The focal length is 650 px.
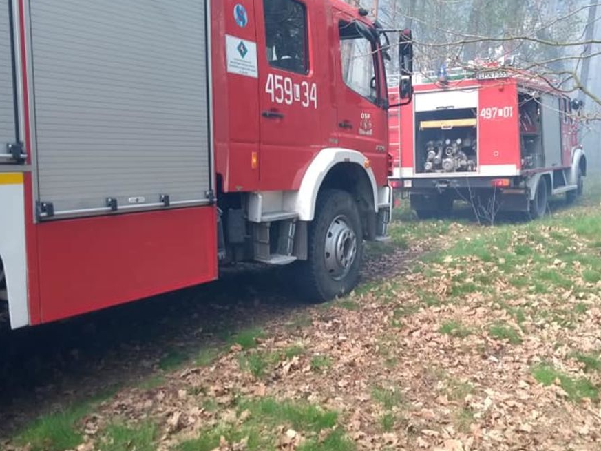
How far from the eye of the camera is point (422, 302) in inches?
265

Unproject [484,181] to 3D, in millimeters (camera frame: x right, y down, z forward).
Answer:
(3595, -863, 12524)

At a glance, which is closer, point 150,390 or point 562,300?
point 150,390

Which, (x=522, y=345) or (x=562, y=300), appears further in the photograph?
(x=562, y=300)

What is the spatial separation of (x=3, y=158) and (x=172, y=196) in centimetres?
136

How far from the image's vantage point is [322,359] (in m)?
5.05

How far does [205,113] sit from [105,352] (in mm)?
2059

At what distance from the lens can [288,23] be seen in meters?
6.23

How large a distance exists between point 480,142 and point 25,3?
1000 centimetres

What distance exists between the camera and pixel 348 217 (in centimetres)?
717

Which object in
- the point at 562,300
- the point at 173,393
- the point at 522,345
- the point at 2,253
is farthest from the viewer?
the point at 562,300

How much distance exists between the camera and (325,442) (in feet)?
12.4

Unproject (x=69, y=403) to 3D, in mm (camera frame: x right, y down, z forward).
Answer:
(-1505, 1167, 4391)

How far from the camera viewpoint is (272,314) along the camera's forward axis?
21.3 ft

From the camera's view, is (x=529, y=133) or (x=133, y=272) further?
(x=529, y=133)

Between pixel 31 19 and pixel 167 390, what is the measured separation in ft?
8.17

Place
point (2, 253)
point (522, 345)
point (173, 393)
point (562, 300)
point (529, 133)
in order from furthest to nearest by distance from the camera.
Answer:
point (529, 133)
point (562, 300)
point (522, 345)
point (173, 393)
point (2, 253)

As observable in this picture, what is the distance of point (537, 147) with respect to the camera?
45.3 ft

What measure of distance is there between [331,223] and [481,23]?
14.2 metres

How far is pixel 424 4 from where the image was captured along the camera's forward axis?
22346mm

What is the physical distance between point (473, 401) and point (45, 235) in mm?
2976

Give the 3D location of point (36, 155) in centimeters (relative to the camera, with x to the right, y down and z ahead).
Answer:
(-150, -40, 386)

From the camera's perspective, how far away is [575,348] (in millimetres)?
5490
